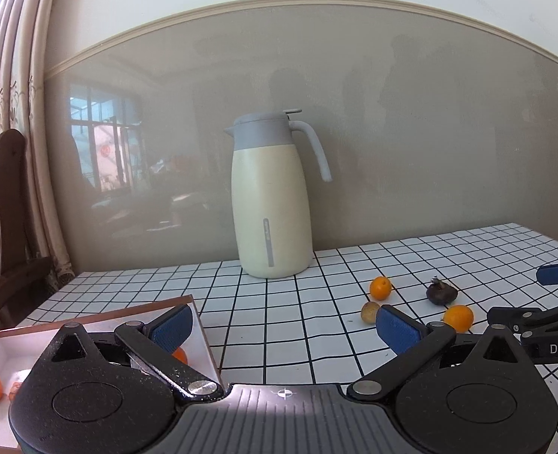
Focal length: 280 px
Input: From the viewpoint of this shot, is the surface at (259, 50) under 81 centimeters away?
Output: Yes
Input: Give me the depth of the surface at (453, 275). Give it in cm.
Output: 39 centimeters
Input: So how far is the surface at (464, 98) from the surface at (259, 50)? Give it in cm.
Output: 49 centimeters
